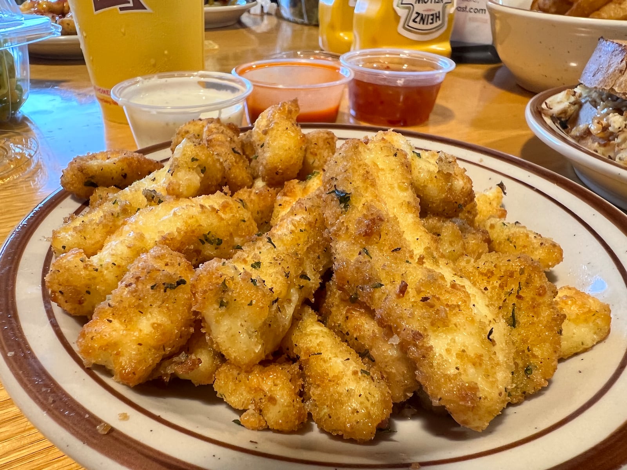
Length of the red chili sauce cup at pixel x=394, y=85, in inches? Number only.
2.4

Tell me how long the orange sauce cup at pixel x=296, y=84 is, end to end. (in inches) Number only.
2.4

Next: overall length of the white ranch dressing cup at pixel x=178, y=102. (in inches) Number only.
2.5

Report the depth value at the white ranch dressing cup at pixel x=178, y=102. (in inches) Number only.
12.6

